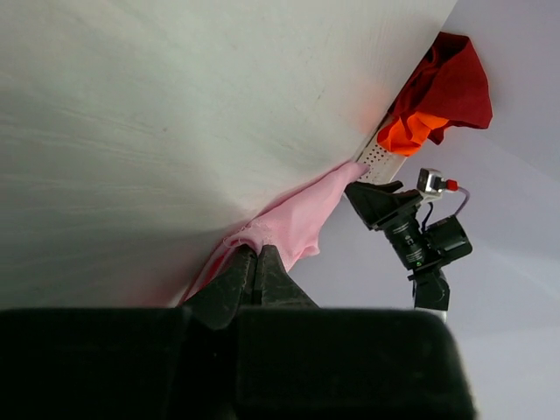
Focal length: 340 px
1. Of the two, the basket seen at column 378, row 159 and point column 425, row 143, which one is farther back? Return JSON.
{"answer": "point column 425, row 143"}
